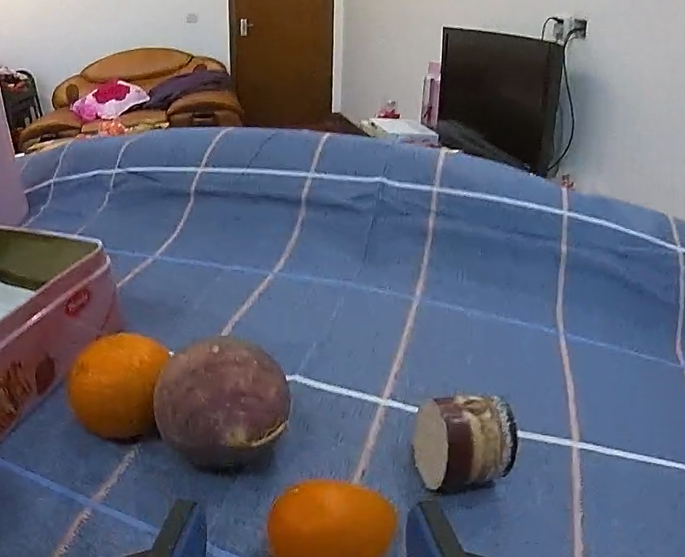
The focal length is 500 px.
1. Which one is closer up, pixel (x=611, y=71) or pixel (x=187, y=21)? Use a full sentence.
Checking pixel (x=611, y=71) against pixel (x=187, y=21), the one with less depth is pixel (x=611, y=71).
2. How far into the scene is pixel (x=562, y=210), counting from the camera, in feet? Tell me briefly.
The distance from the camera to pixel (x=562, y=210) is 1.0 ft.
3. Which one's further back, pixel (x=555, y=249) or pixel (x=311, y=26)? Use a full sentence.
Between pixel (x=555, y=249) and pixel (x=311, y=26), the greater distance from the camera belongs to pixel (x=311, y=26).
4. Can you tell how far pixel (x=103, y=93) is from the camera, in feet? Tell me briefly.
Judging by eye, pixel (x=103, y=93) is 9.7 ft from the camera.
